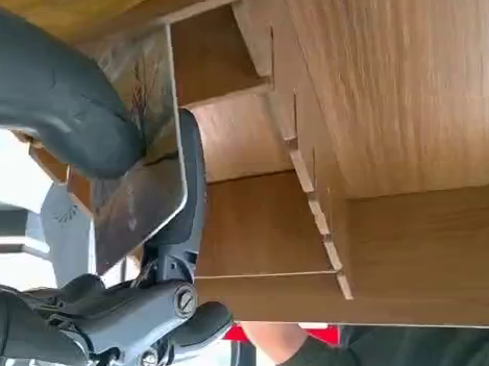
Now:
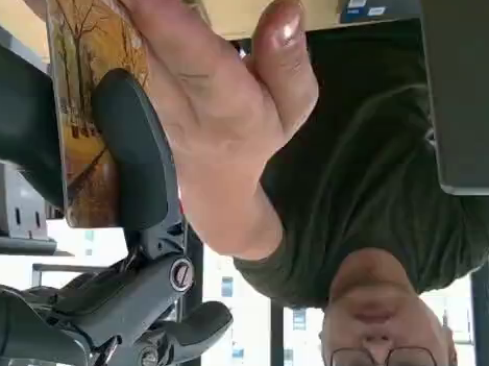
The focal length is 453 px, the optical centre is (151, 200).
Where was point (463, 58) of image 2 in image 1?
out of view
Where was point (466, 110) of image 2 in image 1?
out of view
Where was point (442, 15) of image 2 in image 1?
out of view
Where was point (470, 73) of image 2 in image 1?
out of view
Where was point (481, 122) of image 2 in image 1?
out of view
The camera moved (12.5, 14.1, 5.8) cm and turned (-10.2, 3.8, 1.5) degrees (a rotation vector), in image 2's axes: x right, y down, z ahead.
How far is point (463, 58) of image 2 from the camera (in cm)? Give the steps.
Same point in image 1: out of view, so can't triangulate
Estimated depth: about 20.1 cm
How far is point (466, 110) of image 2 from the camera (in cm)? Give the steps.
Same point in image 1: out of view, so can't triangulate
Estimated depth: about 19.5 cm
